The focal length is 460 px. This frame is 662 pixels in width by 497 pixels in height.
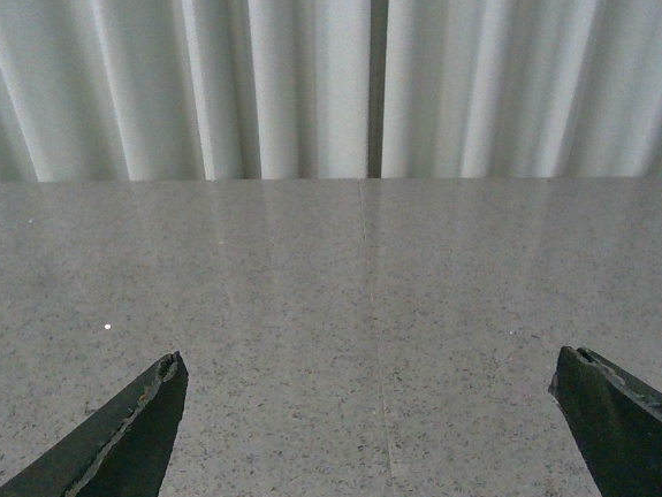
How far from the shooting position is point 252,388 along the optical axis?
311 mm

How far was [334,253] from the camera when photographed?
479 mm

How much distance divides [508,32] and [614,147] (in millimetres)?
252

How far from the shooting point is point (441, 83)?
2.142 feet

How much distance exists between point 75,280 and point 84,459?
0.424 meters

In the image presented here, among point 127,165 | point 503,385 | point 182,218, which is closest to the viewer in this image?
point 503,385

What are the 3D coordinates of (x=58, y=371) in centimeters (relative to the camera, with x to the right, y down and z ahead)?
(-19.9, 8.9, 32.5)

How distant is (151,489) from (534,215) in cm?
56.3

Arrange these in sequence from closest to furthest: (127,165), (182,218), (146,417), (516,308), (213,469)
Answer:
(146,417) → (213,469) → (516,308) → (182,218) → (127,165)

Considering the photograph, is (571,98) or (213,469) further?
(571,98)

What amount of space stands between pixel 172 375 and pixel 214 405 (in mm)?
226

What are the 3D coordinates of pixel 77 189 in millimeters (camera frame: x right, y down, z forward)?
(-361, -85, 644)

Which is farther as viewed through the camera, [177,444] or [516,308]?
[516,308]

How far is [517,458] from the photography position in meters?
0.264

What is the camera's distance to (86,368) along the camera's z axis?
0.327 metres

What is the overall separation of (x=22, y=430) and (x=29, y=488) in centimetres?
27.9

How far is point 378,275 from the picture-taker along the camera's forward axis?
44.0cm

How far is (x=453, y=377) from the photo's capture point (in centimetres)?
32.1

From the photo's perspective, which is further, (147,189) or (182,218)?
(147,189)

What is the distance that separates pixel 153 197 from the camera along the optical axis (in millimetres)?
613

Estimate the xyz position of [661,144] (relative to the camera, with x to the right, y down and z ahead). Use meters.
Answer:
(0.493, -0.156, 0.694)

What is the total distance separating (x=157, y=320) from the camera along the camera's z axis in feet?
1.237

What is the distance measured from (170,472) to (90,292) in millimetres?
223
